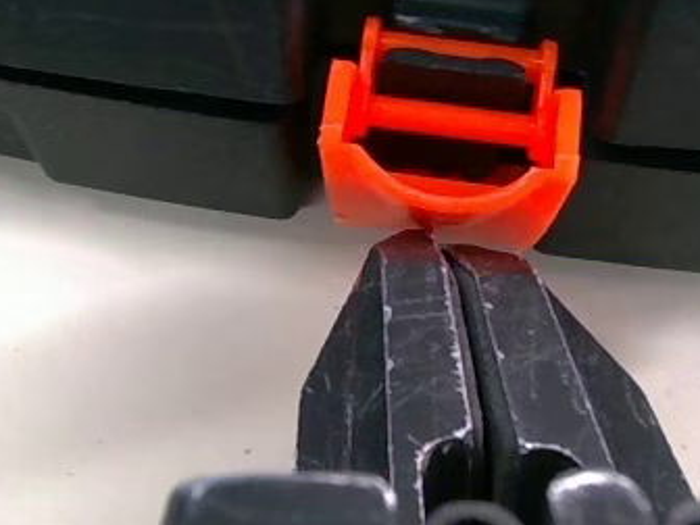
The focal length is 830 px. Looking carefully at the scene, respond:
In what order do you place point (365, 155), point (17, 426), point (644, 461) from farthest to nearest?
point (17, 426)
point (365, 155)
point (644, 461)

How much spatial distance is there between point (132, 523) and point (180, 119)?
5.1cm

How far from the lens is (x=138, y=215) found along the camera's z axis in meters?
0.13

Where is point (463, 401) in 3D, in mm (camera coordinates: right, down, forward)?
(9, 11, 65)

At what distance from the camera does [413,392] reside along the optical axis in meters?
0.07

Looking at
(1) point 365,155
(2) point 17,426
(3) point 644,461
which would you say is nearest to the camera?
(3) point 644,461

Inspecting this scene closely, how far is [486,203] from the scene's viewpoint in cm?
8.8

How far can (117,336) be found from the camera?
11.8 cm

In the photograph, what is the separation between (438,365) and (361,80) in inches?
1.46

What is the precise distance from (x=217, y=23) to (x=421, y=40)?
0.074 feet

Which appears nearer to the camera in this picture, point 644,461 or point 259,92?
point 644,461

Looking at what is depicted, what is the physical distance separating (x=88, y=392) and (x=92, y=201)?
0.03 m

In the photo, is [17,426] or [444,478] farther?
[17,426]

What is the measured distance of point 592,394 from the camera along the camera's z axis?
0.223ft

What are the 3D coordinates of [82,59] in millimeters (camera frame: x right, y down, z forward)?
(-32, -24, 98)

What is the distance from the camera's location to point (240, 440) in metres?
0.11

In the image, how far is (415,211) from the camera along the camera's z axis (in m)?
0.09

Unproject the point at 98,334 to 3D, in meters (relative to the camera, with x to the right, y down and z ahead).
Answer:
(-0.035, 0.010, 0.118)

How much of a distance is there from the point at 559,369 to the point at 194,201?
0.234 ft

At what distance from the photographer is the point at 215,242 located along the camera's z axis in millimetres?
126

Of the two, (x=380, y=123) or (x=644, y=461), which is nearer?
(x=644, y=461)

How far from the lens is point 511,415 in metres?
0.06

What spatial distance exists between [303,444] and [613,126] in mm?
54
